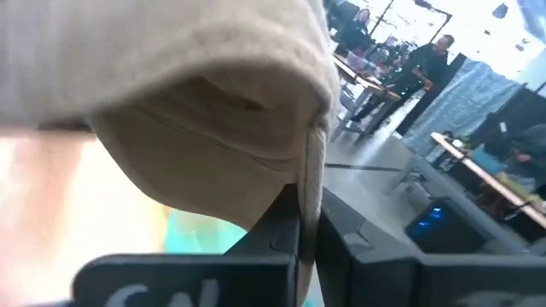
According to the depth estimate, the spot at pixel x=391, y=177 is 345 cm from the camera.
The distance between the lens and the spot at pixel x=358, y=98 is 327 cm.
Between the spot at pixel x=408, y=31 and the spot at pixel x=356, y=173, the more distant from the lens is the spot at pixel x=408, y=31.
